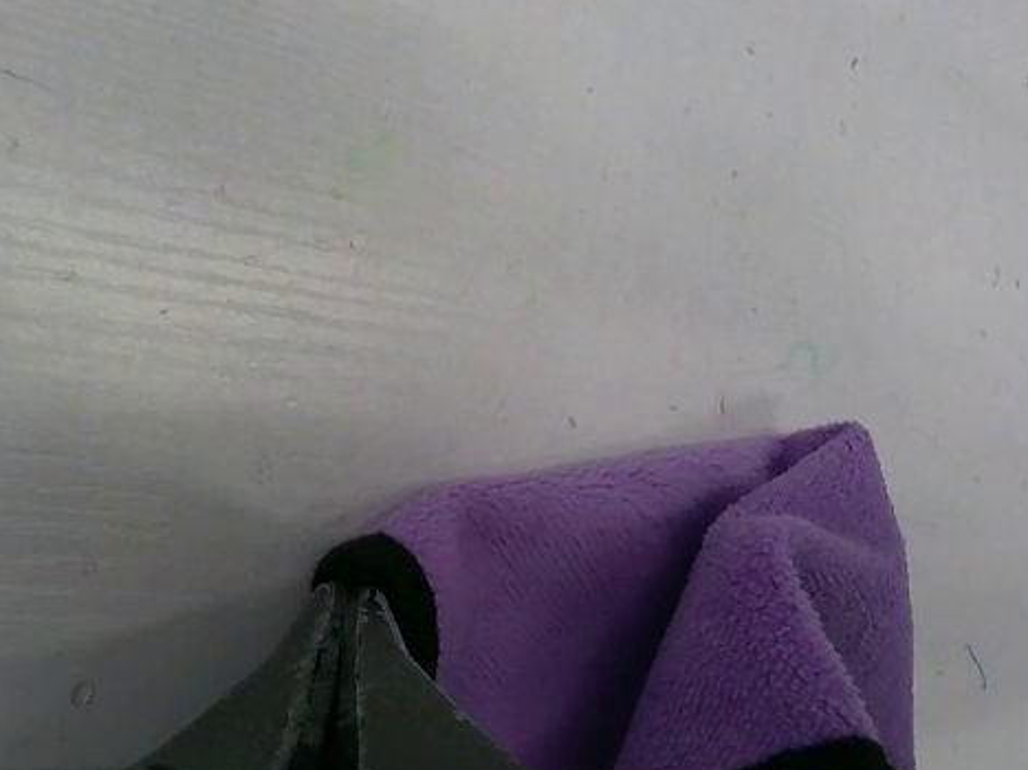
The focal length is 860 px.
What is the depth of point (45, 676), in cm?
13.4
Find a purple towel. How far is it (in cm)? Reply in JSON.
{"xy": [681, 612], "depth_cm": 17.2}
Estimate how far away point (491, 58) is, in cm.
17.0
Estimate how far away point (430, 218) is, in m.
0.165
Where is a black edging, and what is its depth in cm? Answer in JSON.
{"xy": [373, 559], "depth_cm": 14.5}
